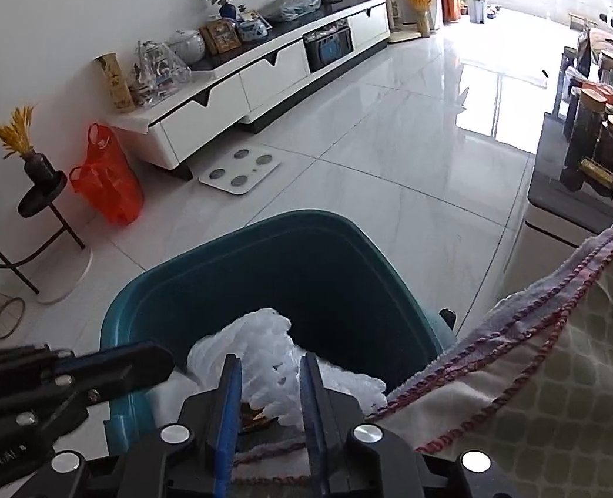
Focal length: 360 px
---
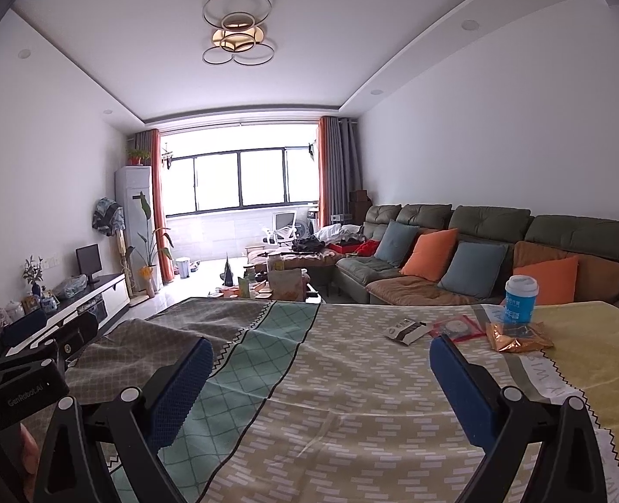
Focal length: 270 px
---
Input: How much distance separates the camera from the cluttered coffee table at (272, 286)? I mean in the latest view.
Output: 1.25 metres.
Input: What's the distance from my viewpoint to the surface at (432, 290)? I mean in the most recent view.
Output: 1.45 metres.
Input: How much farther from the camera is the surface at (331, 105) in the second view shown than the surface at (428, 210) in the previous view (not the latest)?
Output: 2.18 metres.
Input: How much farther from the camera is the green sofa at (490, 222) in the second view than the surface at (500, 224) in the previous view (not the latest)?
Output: 0.32 metres.
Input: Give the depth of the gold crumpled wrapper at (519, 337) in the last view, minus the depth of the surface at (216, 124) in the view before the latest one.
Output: -1.24 metres.
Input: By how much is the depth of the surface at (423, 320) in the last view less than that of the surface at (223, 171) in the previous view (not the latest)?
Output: 1.14 metres.
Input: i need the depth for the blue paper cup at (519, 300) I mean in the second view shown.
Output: 0.30 metres.
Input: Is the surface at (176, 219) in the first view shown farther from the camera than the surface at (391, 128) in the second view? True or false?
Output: False.
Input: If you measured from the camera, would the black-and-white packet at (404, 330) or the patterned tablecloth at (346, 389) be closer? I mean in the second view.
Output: The patterned tablecloth.
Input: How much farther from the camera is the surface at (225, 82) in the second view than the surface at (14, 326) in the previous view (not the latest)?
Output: 1.25 metres.
